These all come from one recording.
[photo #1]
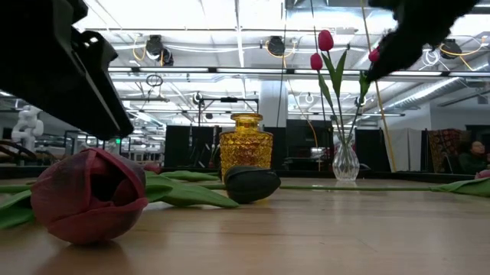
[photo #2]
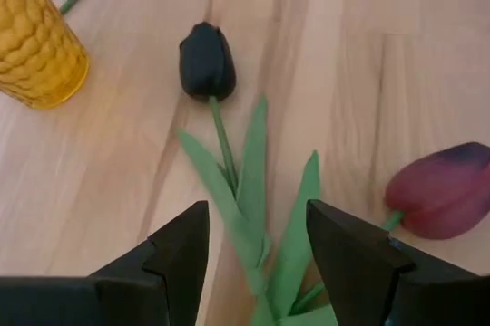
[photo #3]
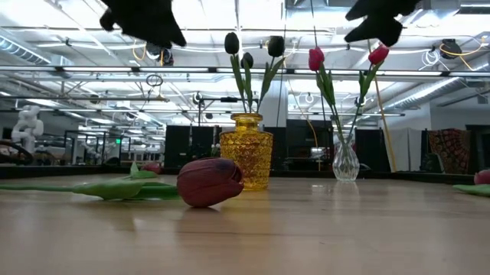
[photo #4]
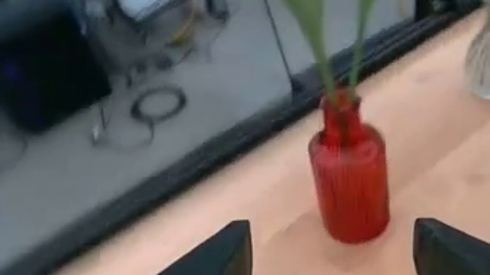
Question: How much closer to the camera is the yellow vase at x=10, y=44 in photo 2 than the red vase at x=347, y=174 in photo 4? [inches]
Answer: 7.2 inches.

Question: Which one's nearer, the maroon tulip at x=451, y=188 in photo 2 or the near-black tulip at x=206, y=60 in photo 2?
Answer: The maroon tulip.

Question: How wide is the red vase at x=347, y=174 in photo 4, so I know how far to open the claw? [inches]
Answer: Around 2.2 inches.

